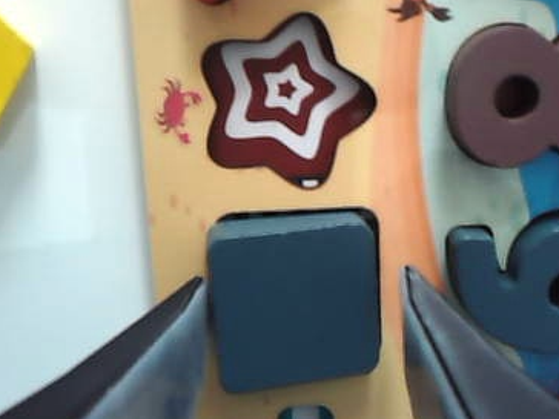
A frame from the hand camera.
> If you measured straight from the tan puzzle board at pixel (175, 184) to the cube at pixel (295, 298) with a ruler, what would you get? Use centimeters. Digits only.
3.7
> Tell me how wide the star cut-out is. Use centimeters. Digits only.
3.2
